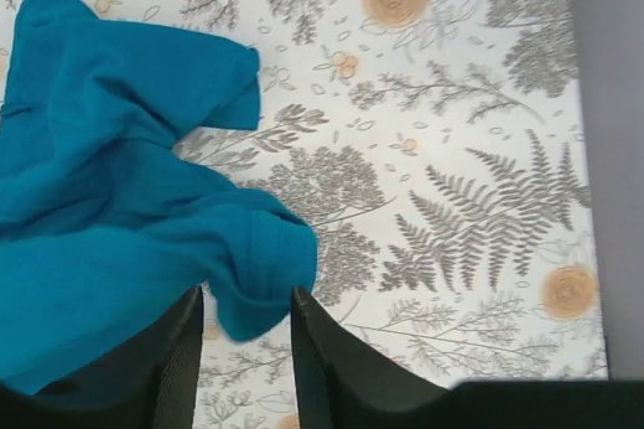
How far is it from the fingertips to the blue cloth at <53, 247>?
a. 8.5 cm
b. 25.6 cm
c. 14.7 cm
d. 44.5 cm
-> c. 14.7 cm
